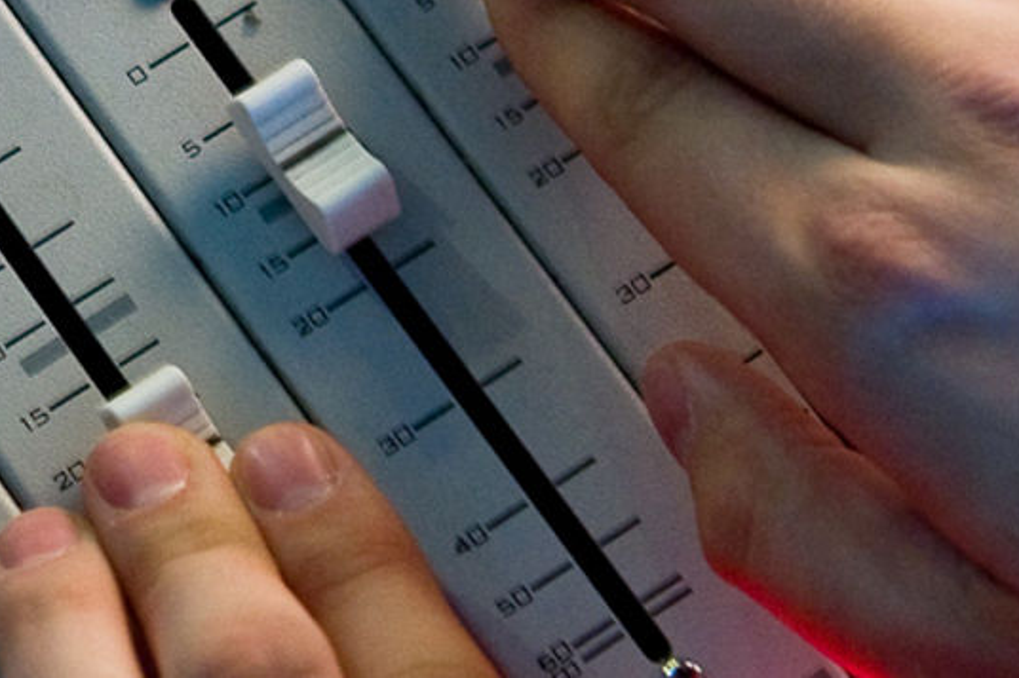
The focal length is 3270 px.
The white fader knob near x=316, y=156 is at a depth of 15.9 in.
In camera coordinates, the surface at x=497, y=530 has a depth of 15.9 in.
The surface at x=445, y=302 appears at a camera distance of 16.1 in.
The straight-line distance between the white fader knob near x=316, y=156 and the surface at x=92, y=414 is 1.7 in.
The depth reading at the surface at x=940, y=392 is 14.6 in.
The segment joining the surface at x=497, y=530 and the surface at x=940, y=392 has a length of 2.4 in.
